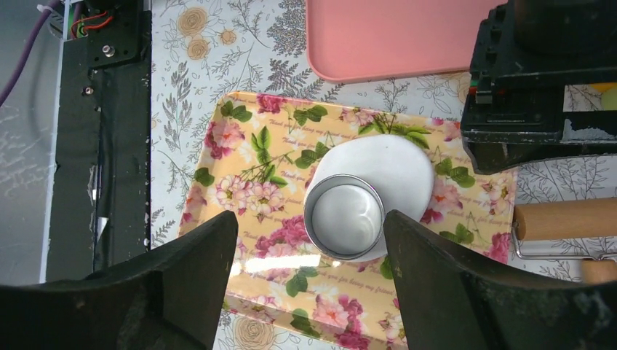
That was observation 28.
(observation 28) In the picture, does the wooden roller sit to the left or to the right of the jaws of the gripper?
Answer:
right
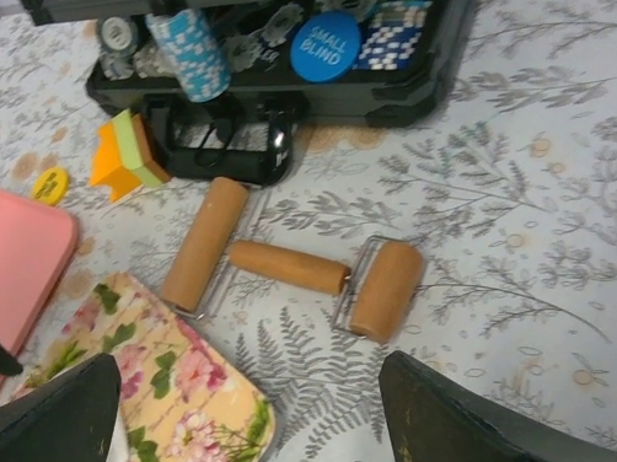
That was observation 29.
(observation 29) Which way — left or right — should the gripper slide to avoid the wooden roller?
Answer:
right
